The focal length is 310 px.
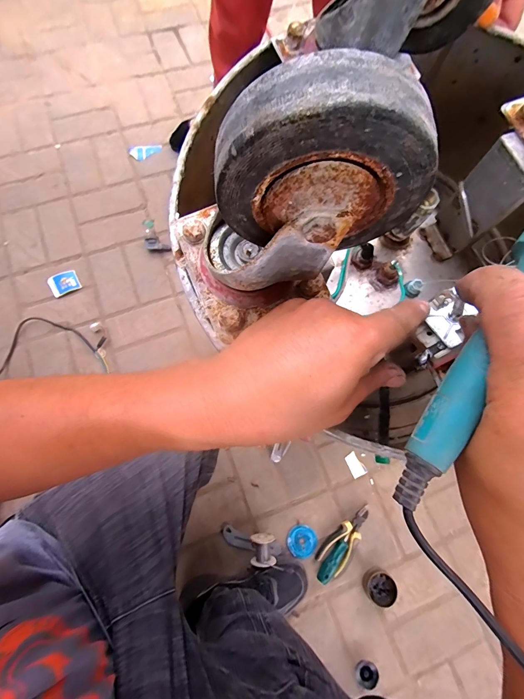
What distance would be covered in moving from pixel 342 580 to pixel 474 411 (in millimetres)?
757

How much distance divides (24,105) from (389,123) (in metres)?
1.434

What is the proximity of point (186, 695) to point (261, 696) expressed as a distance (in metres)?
0.079

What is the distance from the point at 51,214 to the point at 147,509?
2.989 feet

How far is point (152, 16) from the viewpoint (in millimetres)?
1192

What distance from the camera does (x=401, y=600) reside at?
2.256ft

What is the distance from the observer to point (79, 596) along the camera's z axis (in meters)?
0.363

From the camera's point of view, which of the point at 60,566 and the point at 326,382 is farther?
the point at 60,566

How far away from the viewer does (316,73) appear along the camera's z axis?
103 millimetres

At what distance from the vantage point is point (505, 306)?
0.364 ft

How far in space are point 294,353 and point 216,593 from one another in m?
0.618

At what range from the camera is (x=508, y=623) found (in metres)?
0.123

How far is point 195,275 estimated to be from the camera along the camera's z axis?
227mm

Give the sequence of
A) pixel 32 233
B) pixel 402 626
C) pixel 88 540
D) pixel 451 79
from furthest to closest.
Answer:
1. pixel 32 233
2. pixel 402 626
3. pixel 88 540
4. pixel 451 79

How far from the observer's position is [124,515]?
42.4cm

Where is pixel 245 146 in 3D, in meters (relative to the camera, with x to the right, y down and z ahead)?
(-0.006, -0.075, 0.115)

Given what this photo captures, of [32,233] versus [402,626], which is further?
[32,233]

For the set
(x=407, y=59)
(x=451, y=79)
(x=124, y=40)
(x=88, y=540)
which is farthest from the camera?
(x=124, y=40)

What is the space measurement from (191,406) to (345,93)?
0.141m

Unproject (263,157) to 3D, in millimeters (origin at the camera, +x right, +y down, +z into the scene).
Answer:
(0, -73, 119)

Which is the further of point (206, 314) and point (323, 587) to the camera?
point (323, 587)

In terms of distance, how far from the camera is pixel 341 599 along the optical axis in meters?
0.682

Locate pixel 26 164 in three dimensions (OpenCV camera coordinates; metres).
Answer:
(-0.724, -0.570, 0.967)
